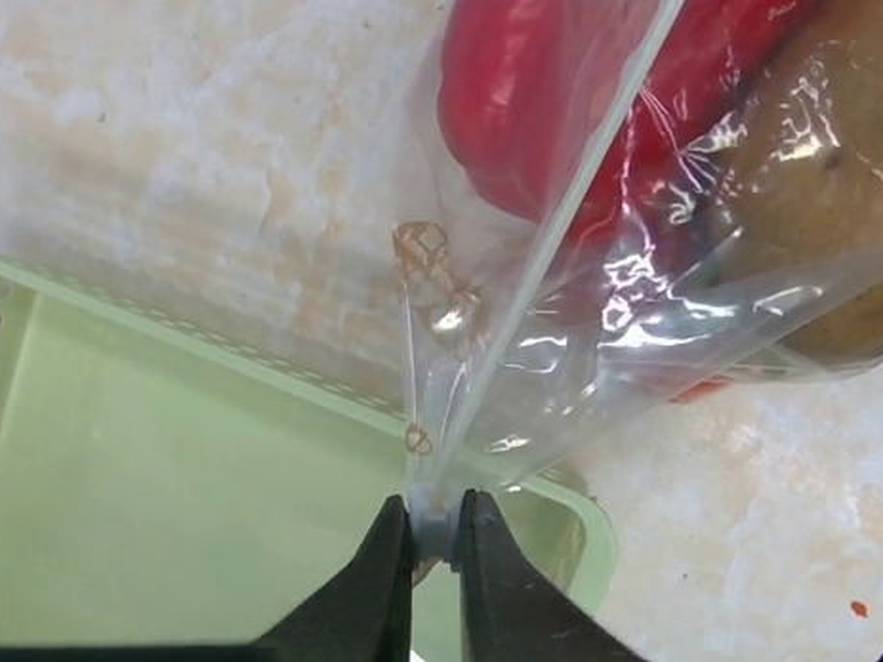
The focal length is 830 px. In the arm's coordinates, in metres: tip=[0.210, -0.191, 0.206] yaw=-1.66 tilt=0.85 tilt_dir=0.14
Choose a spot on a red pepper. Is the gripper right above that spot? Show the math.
Red pepper: at (510, 77)
Where the gripper would land: (560, 433)
Gap right in the picture ≈ 0.007 m (as if seen from straight overhead; perspective puts the point's pixel left of the landing spot)
Gap up in the picture ≈ 0.086 m
Picture right, in the arm's axes = (cos(yaw), sin(yaw)) = (cos(-1.66), sin(-1.66)) = (-0.089, -0.996)
Picture up, in the arm's axes = (-sin(yaw), cos(yaw)) = (0.996, -0.089)
Move = gap right * picture right + gap up * picture up = 0.007 * (-0.089, -0.996) + 0.086 * (0.996, -0.089) = (0.085, -0.015) m
Goal = tip + move = (0.210, -0.191) + (0.085, -0.015) = (0.295, -0.206) m
Length of the move = sqrt(0.085^2 + (-0.015)^2) = 0.086 m
Lined up (within 0.02 m)? 0.086 >= 0.02, so no
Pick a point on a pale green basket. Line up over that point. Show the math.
Pale green basket: at (151, 477)
Where the gripper would land: (560, 433)
Gap right in the picture ≈ -0.186 m
Gap up in the picture ≈ -0.023 m
Picture right, in the arm's axes = (cos(yaw), sin(yaw)) = (cos(-1.66), sin(-1.66)) = (-0.089, -0.996)
Picture up, in the arm's axes = (-sin(yaw), cos(yaw)) = (0.996, -0.089)
Move = gap right * picture right + gap up * picture up = -0.186 * (-0.089, -0.996) + (-0.023) * (0.996, -0.089) = (-0.006, 0.187) m
Goal = tip + move = (0.210, -0.191) + (-0.006, 0.187) = (0.204, -0.004) m
Length of the move = sqrt((-0.006)^2 + 0.187^2) = 0.187 m
Lined up already (within 0.02 m)? 0.187 >= 0.02, so no
